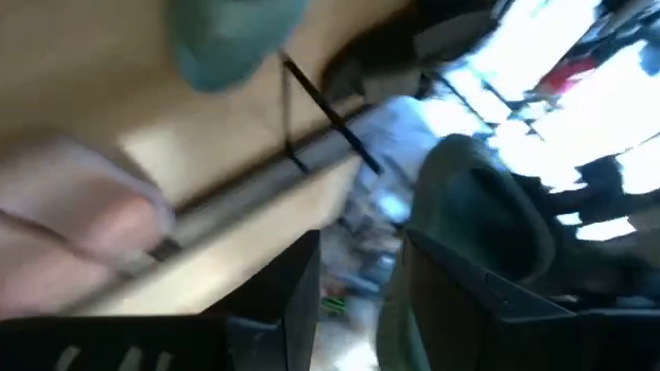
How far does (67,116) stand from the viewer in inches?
11.42

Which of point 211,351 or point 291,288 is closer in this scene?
point 211,351

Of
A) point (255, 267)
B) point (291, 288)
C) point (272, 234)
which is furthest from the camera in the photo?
point (255, 267)

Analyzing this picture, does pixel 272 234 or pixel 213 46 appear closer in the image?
pixel 213 46

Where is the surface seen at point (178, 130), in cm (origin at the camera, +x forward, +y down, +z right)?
(39.1, -6.2, -17.2)

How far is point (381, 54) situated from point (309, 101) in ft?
0.42

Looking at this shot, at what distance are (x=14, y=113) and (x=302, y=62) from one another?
28.6 centimetres

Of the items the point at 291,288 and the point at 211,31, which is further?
the point at 211,31

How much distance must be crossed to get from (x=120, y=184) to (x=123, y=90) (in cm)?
10.7

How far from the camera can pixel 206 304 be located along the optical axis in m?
0.50

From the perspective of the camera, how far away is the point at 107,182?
0.35m

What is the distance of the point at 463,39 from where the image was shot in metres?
0.50

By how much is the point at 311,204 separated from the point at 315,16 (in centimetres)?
21.5

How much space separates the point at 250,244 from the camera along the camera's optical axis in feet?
1.31

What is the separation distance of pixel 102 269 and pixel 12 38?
326 millimetres

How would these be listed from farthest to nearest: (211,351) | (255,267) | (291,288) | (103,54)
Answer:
(255,267)
(103,54)
(291,288)
(211,351)

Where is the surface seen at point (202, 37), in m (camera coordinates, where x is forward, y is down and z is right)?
(0.285, -0.123, -0.106)

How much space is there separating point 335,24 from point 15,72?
1.010 feet

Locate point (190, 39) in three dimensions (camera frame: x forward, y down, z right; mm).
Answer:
(287, -122, -117)

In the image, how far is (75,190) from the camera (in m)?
0.34

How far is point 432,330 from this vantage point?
0.08 m

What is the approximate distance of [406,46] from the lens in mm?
510

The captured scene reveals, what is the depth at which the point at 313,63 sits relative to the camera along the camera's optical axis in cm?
44.9
